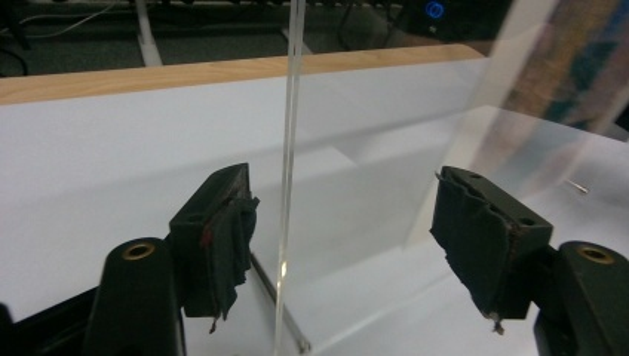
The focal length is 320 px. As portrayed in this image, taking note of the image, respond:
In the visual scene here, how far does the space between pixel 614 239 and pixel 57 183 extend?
17.84 inches

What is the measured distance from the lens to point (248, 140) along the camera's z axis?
282mm

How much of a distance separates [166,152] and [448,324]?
0.237 metres

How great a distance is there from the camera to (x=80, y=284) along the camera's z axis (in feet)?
0.577

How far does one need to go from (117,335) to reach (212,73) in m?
0.368

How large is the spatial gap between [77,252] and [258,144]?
0.149 metres

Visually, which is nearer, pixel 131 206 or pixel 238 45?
pixel 131 206

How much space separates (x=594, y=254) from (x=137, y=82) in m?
0.379

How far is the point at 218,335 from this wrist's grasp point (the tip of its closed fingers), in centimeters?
11.6

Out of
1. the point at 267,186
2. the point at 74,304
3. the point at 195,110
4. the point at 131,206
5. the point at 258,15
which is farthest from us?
the point at 258,15

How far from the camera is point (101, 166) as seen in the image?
0.233 metres

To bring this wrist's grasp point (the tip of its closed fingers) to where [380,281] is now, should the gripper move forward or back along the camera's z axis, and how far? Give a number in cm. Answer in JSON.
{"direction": "forward", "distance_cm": 10.0}

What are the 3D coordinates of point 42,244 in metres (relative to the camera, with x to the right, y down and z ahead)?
(-0.159, 0.039, 0.187)

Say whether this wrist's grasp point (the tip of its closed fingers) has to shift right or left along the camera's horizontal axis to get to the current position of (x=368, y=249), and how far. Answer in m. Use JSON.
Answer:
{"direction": "right", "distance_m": 0.029}

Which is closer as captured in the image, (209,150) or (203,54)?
(209,150)

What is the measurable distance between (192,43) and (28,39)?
2.185ft

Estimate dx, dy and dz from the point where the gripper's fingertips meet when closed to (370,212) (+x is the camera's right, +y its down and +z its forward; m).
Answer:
(0.034, 0.021, 0.138)

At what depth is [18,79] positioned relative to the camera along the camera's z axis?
0.974ft

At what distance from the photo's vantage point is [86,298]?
6.2cm

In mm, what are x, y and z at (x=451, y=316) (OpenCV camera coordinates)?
(89, 89, 205)

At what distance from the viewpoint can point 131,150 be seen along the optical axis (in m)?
0.249

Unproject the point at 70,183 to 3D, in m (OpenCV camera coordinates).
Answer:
(-0.166, 0.004, 0.218)

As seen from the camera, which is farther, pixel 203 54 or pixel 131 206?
pixel 203 54

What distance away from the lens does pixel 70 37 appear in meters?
1.458

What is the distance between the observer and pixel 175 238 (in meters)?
0.069

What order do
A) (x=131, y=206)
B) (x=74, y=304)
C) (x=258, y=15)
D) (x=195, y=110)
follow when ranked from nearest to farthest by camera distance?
1. (x=74, y=304)
2. (x=131, y=206)
3. (x=195, y=110)
4. (x=258, y=15)

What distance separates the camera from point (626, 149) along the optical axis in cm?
40.7
